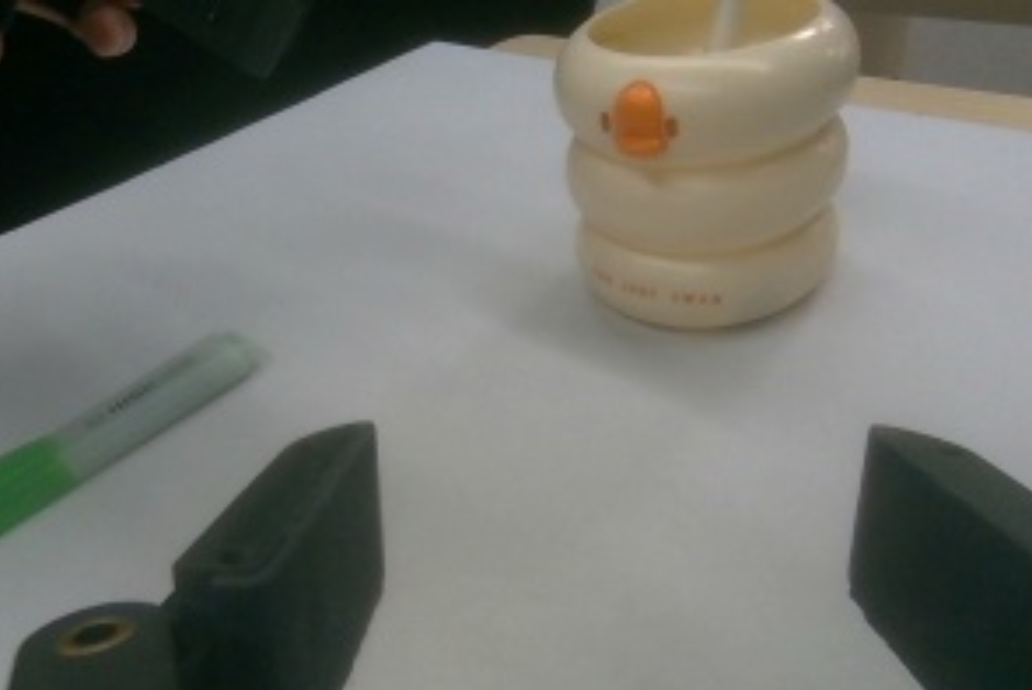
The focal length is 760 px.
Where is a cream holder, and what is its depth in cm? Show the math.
Position in the image: (704, 166)
Endpoints: (568, 164), (844, 164)
Size in the image = 844 − 568 = 276 px
Real size ≈ 9.5 cm
Distance = focal length × real size ÷ size in the image = 760 × 9.5 ÷ 276 = 26.2 cm
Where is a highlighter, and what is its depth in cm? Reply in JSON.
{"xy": [12, 488], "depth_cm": 26.4}
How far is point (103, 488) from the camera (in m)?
0.27
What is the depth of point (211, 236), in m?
0.41
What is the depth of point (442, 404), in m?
0.28
